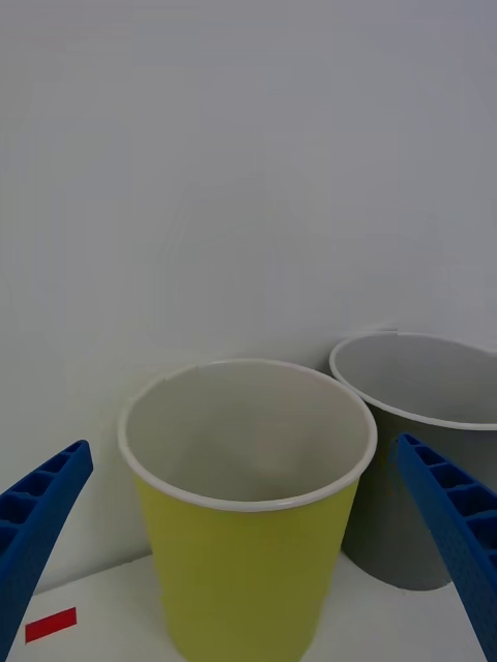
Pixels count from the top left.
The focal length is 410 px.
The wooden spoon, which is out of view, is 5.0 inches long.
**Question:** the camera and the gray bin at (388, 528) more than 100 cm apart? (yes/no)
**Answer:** No.

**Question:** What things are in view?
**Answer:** There are two cups, one yellow-green and one dark gray, a small red strip, and two blue gripper fingers.

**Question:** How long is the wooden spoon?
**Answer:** The wooden spoon is 5.0 inches long.

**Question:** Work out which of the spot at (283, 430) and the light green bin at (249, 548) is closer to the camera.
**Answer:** The light green bin at (249, 548).

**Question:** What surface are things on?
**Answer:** A white surface by a white wall

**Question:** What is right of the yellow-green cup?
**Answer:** A dark gray cup

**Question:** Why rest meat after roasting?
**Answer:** Resting lets the juices settle back through the meat, so it stays moist when cut.

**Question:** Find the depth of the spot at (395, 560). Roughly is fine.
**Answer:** 43 cm.

